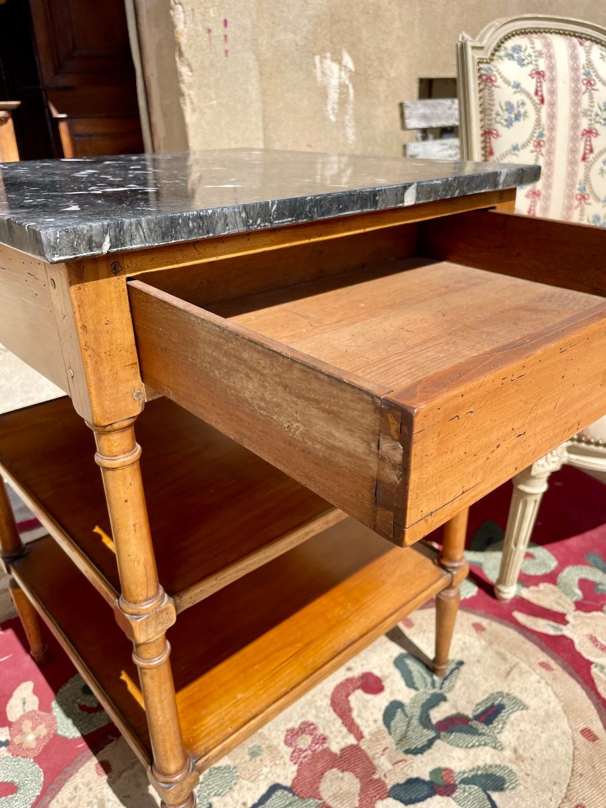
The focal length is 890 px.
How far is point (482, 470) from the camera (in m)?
0.74
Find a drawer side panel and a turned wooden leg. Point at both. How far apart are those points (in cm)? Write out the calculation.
Drawer side panel: pixel (262, 397), depth ≈ 75.2 cm
Turned wooden leg: pixel (452, 590), depth ≈ 130.5 cm
Offset across the image ≈ 37.8 cm
Depth offset = 130.5 - 75.2 = 55.3 cm
Straight-line distance = √(offset across the image² + depth offset²) = √(37.8² + 55.3²) = 67.0 cm
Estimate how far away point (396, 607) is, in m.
1.22
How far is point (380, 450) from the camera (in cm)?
68.5
